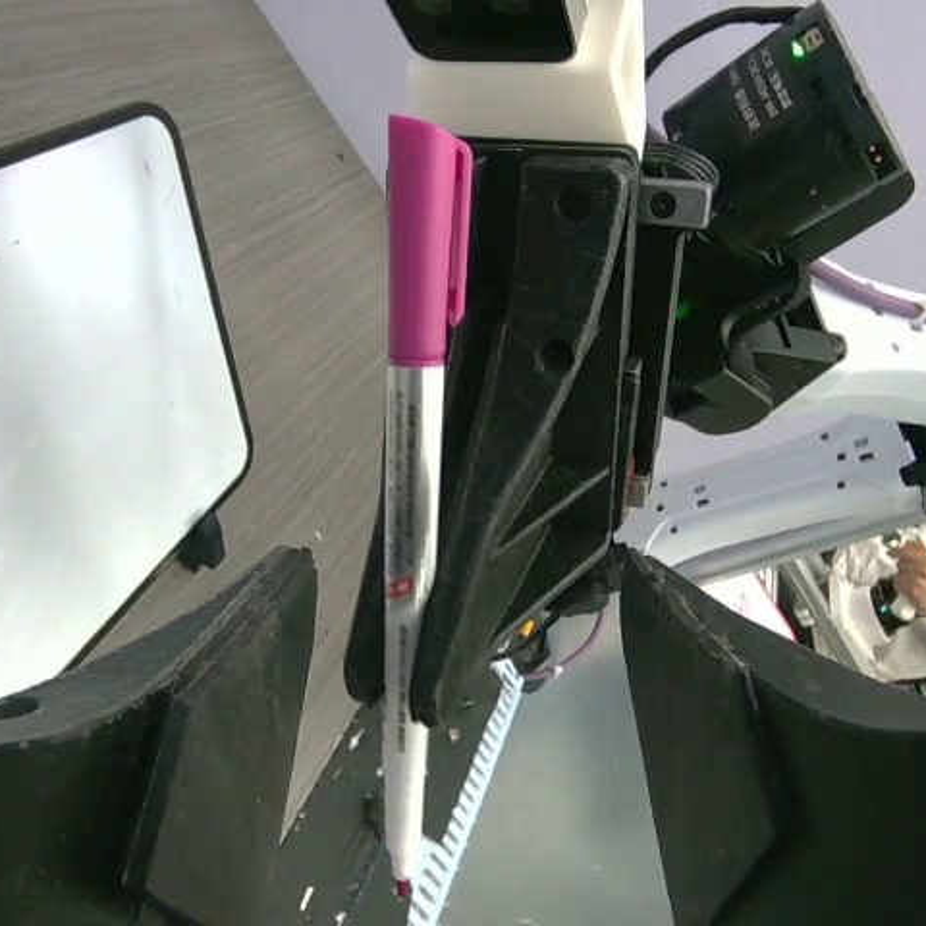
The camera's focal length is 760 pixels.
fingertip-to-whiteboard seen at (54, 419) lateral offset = left by 7 in
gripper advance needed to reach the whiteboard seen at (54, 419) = 5 in
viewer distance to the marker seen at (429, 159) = 5 in
